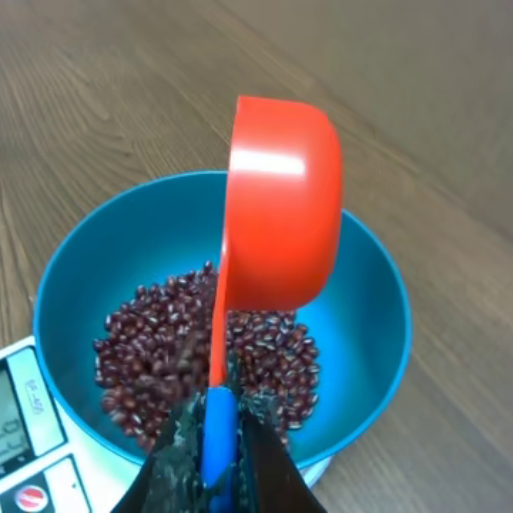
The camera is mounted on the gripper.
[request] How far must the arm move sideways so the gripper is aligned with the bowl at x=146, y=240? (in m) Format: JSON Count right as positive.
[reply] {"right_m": -0.052}
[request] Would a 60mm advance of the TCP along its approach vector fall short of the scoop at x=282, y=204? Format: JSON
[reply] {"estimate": false}
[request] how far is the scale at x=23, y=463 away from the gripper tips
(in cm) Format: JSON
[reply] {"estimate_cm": 19.1}
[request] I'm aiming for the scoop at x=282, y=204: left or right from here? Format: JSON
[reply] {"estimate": "right"}
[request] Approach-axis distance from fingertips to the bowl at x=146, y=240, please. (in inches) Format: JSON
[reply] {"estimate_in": 7.1}
